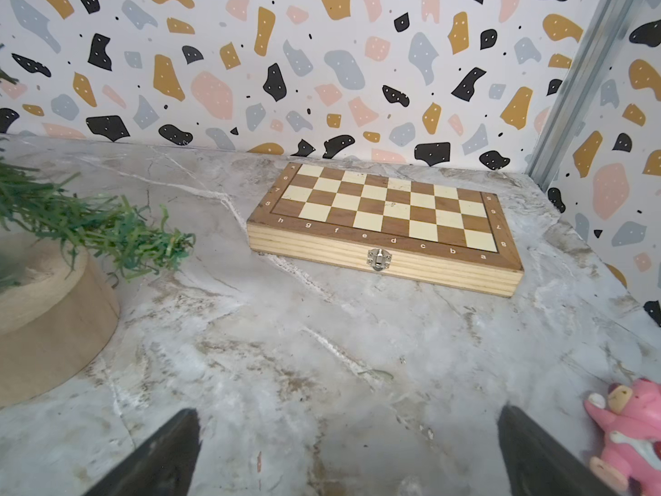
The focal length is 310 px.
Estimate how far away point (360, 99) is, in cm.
43.1
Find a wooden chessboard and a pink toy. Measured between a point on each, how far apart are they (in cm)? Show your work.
Wooden chessboard: pixel (330, 214), depth ≈ 28.9 cm
Pink toy: pixel (639, 422), depth ≈ 17.0 cm
Offset in the image plane ≈ 21.7 cm
Depth offset = 28.9 − 17.0 = 11.9 cm
Distance = √(offset in the image plane² + depth offset²) = √(21.7² + 11.9²) = 24.7 cm
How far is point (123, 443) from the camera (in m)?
0.168
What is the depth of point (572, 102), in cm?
40.8
